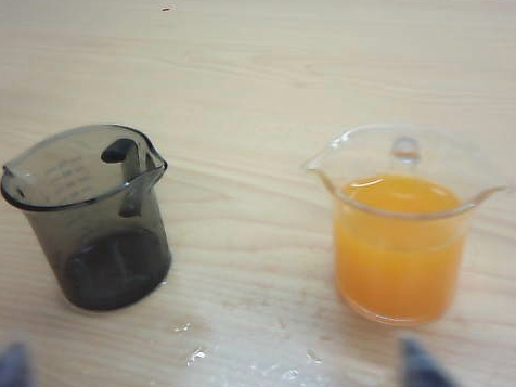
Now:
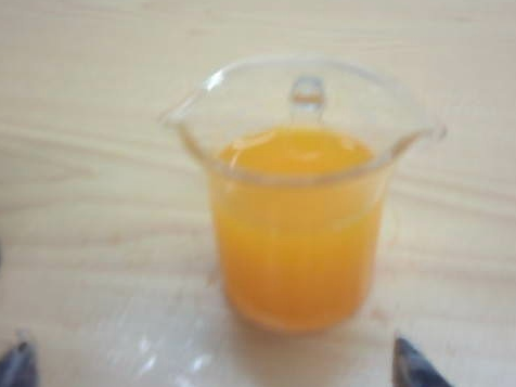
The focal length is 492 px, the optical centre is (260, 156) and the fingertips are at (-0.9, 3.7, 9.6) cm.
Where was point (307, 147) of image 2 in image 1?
[405, 190]
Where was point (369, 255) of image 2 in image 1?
[452, 275]
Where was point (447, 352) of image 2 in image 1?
[513, 352]
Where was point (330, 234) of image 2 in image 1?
[422, 256]
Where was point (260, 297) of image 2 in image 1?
[367, 297]
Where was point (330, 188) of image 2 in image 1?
[425, 222]
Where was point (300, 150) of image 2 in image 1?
[400, 191]
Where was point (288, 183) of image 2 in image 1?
[396, 217]
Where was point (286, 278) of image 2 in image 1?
[389, 284]
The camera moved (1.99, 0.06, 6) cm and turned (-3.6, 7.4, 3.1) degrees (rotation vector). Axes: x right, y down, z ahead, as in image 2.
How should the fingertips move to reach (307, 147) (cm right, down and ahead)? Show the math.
In image 1: (405, 190)
Lens distortion: small
Without the rotation = (405, 190) rotated by (3.6, -7.4, -3.1) degrees = (339, 153)
Parallax in x = 339 - 307 = 32 px
Pixels from centre = 339 - 260 = 79 px
Depth = (focal length × move right - pixels from centre × move ahead) / parallax = (492 × 1.99 - 79 × 6) / 32 = (979.08 - 474) / 32 = 505.08 / 32 = 15.8 cm
Right of the camera = (x - centre x) × depth / focal length = (307 - 260) × 15.8 / 492 = 1.5 cm
Down from the camera = (y - centre y) × depth / focal length = (147 - 156) × 15.8 / 492 = -0.3 cm
Offset = (right, down, depth) - fingertips = (1.5, -0.3, 15.8) - (-0.9, 3.7, 9.6) = (2.4, -4.0, 6.2) cm
Would the fingertips close on that exact spot? no
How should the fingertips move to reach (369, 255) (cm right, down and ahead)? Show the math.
In image 1: (452, 275)
Lens distortion: small
Without the rotation = (452, 275) rotated by (3.6, -7.4, -3.1) degrees = (385, 230)
Parallax in y = 230 - 255 = -25 px
Pixels from centre = 230 - 156 = 74 px
Depth = (focal length × move down - pixels from centre × move ahead) / parallax = (492 × 0.06 - 74 × 6) / (-25) = (29.52 - 444) / (-25) = -414.48 / (-25) = 16.6 cm
Right of the camera = (x - centre x) × depth / focal length = (369 - 260) × 16.6 / 492 = 3.7 cm
Down from the camera = (y - centre y) × depth / focal length = (255 - 156) × 16.6 / 492 = 3.3 cm
Offset = (right, down, depth) - fingertips = (3.7, 3.3, 16.6) - (-0.9, 3.7, 9.6) = (4.6, -0.4, 7.0) cm
Would the fingertips close on that exact spot? no
